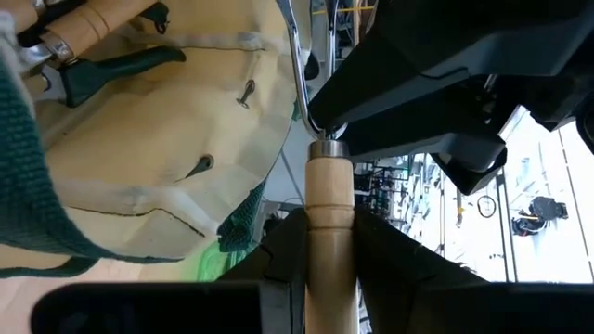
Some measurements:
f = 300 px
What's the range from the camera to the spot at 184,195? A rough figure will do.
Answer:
12 cm
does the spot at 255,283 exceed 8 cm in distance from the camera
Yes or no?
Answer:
no
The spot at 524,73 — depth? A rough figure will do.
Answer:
9 cm
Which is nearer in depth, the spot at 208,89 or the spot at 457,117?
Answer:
the spot at 457,117
